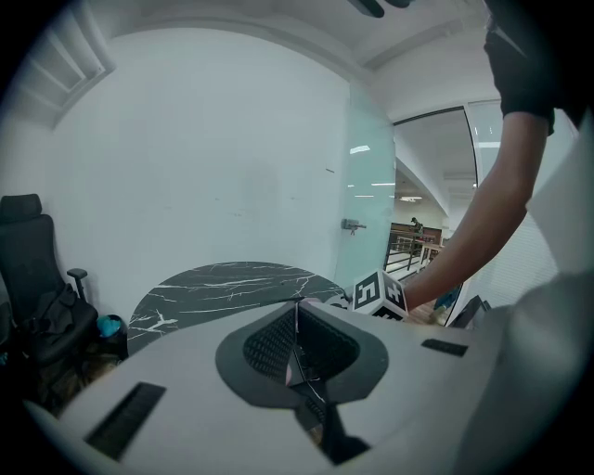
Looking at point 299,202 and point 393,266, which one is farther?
point 393,266

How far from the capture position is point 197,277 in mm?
536

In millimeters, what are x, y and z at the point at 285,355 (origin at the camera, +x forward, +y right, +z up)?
(85, -8, -89)

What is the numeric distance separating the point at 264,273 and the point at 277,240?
0.276 meters

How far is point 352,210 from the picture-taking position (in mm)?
1145

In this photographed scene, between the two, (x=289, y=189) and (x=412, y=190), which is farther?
(x=412, y=190)

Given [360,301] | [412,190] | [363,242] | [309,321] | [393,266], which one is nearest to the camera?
[309,321]

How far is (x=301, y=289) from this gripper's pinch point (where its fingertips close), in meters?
0.499

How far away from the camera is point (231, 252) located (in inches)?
31.40

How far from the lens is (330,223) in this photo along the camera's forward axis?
3.524 feet

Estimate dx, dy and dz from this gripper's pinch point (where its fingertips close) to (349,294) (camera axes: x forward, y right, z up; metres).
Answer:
(0.126, 0.090, -0.054)

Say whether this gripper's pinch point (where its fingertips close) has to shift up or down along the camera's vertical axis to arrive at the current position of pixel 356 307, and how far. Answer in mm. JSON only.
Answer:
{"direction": "down", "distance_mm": 60}

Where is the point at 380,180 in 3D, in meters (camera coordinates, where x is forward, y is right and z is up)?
(1.244, 0.853, 0.563)

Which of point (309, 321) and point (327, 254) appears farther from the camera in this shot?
point (327, 254)

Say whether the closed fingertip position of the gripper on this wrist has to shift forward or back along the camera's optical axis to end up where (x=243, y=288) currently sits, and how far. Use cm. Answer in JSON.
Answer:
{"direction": "forward", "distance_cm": 41.4}

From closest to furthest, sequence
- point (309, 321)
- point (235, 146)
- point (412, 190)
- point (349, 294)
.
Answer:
point (309, 321) < point (349, 294) < point (235, 146) < point (412, 190)

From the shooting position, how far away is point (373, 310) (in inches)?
6.47

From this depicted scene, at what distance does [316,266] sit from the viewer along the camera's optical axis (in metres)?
1.090

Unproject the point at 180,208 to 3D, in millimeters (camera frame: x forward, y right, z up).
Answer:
(634, -632, 151)

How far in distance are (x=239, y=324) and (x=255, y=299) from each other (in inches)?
17.87

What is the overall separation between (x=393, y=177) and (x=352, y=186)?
739mm

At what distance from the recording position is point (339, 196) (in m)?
1.063

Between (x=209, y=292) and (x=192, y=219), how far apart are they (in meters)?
0.451

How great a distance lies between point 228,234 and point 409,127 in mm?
2653

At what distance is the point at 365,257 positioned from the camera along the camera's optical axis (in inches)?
52.16

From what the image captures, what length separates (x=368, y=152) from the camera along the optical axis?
3.662 feet

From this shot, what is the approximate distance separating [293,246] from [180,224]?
2.351ft
